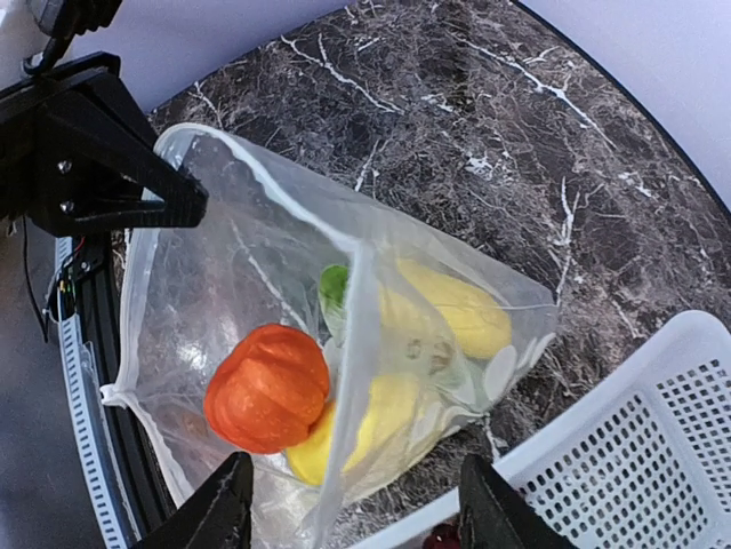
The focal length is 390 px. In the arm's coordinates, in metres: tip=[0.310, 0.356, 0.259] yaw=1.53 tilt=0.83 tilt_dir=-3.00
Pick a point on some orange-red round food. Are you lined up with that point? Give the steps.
Orange-red round food: at (267, 391)
Spot straight below the gripper: (413, 435)
Error right in the picture ~ -0.066 m
Error up in the picture ~ 0.029 m
Picture right, in the arm's axes = (cos(yaw), sin(yaw)) = (cos(1.53), sin(1.53)) = (0.041, 0.999)
Picture up, in the arm's axes = (-sin(yaw), cos(yaw)) = (-0.999, 0.041)
Move = error right * picture right + error up * picture up = -0.066 * (0.041, 0.999) + 0.029 * (-0.999, 0.041) = (-0.032, -0.065) m
New position = tip + move = (0.310, 0.356) + (-0.032, -0.065) = (0.278, 0.291) m
Length of the move = sqrt((-0.032)**2 + (-0.065)**2) = 0.072 m
Lined up (within 0.02 m)? 0.072 >= 0.02, so no
